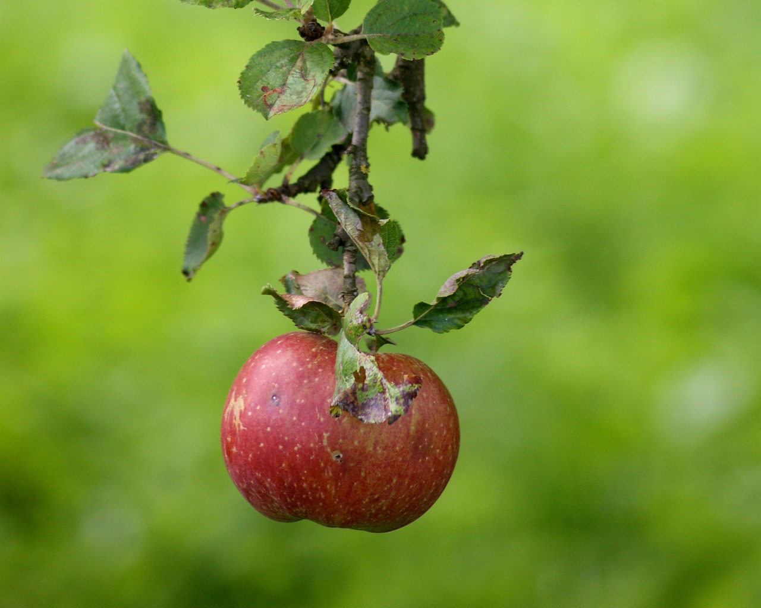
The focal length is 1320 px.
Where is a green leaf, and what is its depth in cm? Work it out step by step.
Position in the image: (116, 130)
Edges: (70, 179), (149, 87)
Apparent span = √((149 - 70)² + (179 - 87)²) = 121 px
Physical span ≈ 4.2 cm
Depth = focal length · physical span / apparent span = 1320 · 4.2 / 121 = 45.8 cm
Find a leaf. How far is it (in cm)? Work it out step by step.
Position in the image: (367, 375)
Edges: (348, 308), (382, 421)
Apparent span = √((382 - 348)² + (421 - 308)²) = 118 px
Physical span ≈ 3.3 cm
Depth = focal length · physical span / apparent span = 1320 · 3.3 / 118 = 36.9 cm
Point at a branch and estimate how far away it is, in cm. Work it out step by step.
Position in the image: (361, 131)
Edges: (359, 207), (365, 43)
Apparent span = √((365 - 359)² + (207 - 43)²) = 164 px
Physical span ≈ 5.0 cm
Depth = focal length · physical span / apparent span = 1320 · 5.0 / 164 = 40.2 cm
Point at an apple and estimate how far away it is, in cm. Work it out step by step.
Position in the image: (330, 446)
Edges: (225, 409), (451, 473)
Apparent span = √((451 - 225)² + (473 - 409)²) = 235 px
Physical span ≈ 7.3 cm
Depth = focal length · physical span / apparent span = 1320 · 7.3 / 235 = 41.0 cm
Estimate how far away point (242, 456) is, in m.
0.414
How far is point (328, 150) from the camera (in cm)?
44.2
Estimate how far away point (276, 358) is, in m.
0.413
